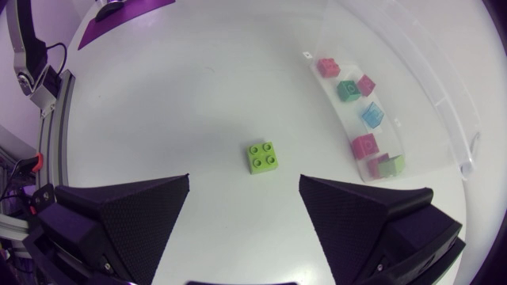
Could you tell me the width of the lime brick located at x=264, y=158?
33 millimeters
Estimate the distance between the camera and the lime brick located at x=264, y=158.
209 millimeters
